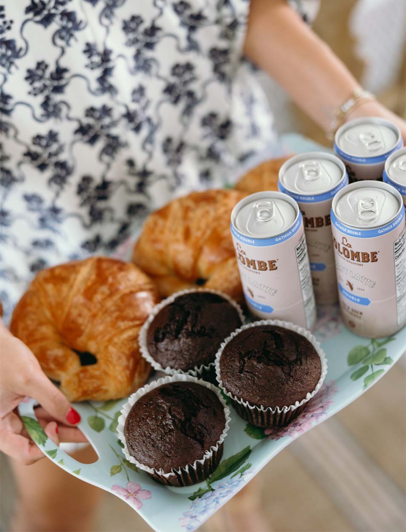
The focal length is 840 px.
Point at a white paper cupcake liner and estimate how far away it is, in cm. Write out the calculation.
Position in the image: (189, 468)
Endpoints: (149, 383), (200, 481)
Apparent span = √((200 - 149)² + (481 - 383)²) = 110 px
Actual span ≈ 8.3 cm
Depth = focal length × actual span / apparent span = 840 × 8.3 / 110 = 63.4 cm
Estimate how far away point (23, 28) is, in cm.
71.0
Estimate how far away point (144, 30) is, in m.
0.77
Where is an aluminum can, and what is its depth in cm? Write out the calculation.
Position in the image: (315, 211)
Endpoints: (310, 153), (327, 304)
Apparent span = √((327 - 310)² + (304 - 153)²) = 152 px
Actual span ≈ 12.1 cm
Depth = focal length × actual span / apparent span = 840 × 12.1 / 152 = 66.9 cm
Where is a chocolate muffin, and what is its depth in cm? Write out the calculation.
Position in the image: (269, 372)
Endpoints: (233, 396), (311, 342)
Apparent span = √((311 - 233)² + (396 - 342)²) = 95 px
Actual span ≈ 7.2 cm
Depth = focal length × actual span / apparent span = 840 × 7.2 / 95 = 63.7 cm
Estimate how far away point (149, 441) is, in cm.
62.5
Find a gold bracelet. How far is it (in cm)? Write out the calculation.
Position in the image: (347, 108)
Endpoints: (325, 135), (365, 90)
Apparent span = √((365 - 325)² + (135 - 90)²) = 60 px
Actual span ≈ 5.5 cm
Depth = focal length × actual span / apparent span = 840 × 5.5 / 60 = 77.0 cm
